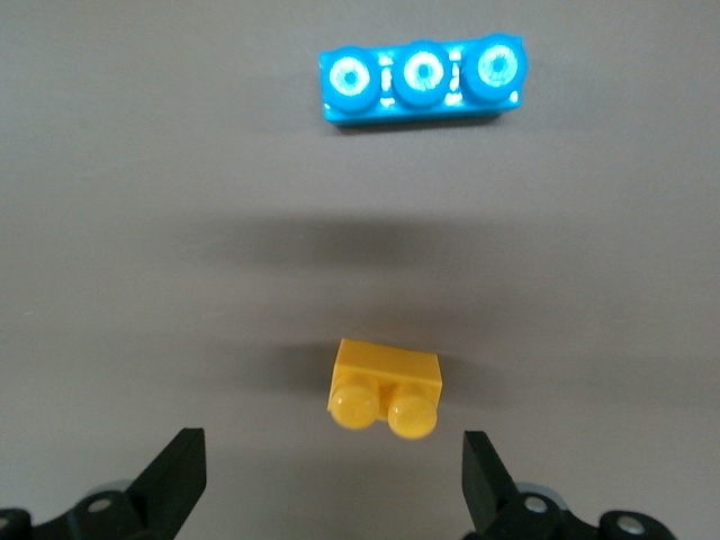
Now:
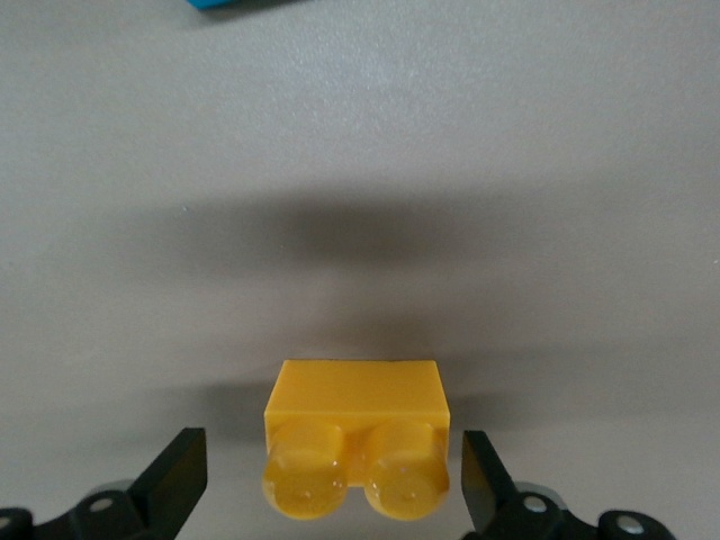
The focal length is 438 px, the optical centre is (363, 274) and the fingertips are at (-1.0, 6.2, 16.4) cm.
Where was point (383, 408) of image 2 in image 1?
[403, 375]
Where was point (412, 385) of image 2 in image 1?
[421, 365]
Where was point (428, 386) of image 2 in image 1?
[430, 367]
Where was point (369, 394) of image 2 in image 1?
[395, 366]
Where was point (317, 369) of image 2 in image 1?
[363, 347]
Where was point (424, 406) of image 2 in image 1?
[427, 377]
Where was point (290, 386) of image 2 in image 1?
[348, 354]
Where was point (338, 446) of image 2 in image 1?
[375, 391]
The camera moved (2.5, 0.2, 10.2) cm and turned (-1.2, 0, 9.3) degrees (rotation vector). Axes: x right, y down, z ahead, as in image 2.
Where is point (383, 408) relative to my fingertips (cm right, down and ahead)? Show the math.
Match in image 1: (403, 375)
Lens distortion: small
With the camera's turn undone = (403, 375) rotated by (1.2, 0, -9.3) degrees = (418, 358)
Shift in y = 358 - 408 = -50 px
Pixels from centre = 358 - 274 = 84 px
Depth = (focal length * move down - pixels from centre * move ahead) / shift = (438 * 0.2 - 84 * 10.2) / (-50) = (87.6 - 856.8) / (-50) = -769.2 / (-50) = 15.4 cm
Right of the camera = (x - centre x) * depth / focal length = (383 - 363) * 15.4 / 438 = 0.7 cm
Down from the camera = (y - centre y) * depth / focal length = (408 - 274) * 15.4 / 438 = 4.7 cm
Offset = (right, down, depth) - fingertips = (0.7, 4.7, 15.4) - (-1.0, 6.2, 16.4) = (1.7, -1.5, -1.0) cm
Between the fingers? maybe
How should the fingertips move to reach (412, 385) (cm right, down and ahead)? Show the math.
Match in image 1: (421, 365)
Lens distortion: small
With the camera's turn undone = (421, 365) rotated by (1.2, 0, -9.3) degrees = (434, 345)
Shift in y = 345 - 385 = -40 px
Pixels from centre = 345 - 274 = 71 px
Depth = (focal length * move down - pixels from centre * move ahead) / shift = (438 * 0.2 - 71 * 10.2) / (-40) = (87.6 - 724.2) / (-40) = -636.6 / (-40) = 15.9 cm
Right of the camera = (x - centre x) * depth / focal length = (412 - 363) * 15.9 / 438 = 1.8 cm
Down from the camera = (y - centre y) * depth / focal length = (385 - 274) * 15.9 / 438 = 4.0 cm
Offset = (right, down, depth) - fingertips = (1.8, 4.0, 15.9) - (-1.0, 6.2, 16.4) = (2.8, -2.2, -0.5) cm
Between the fingers? no
